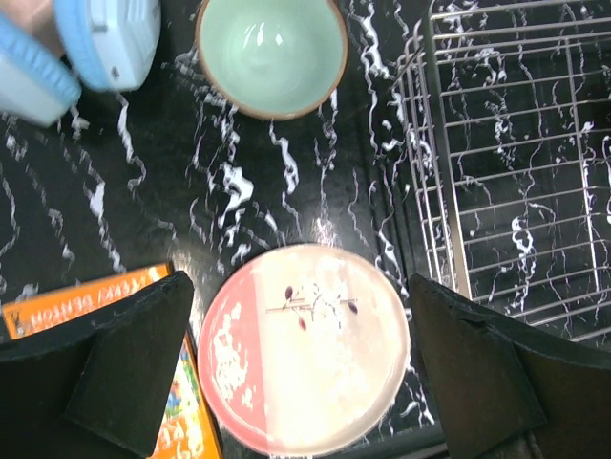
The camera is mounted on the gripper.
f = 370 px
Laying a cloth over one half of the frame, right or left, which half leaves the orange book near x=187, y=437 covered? Left
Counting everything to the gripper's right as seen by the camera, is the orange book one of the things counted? No
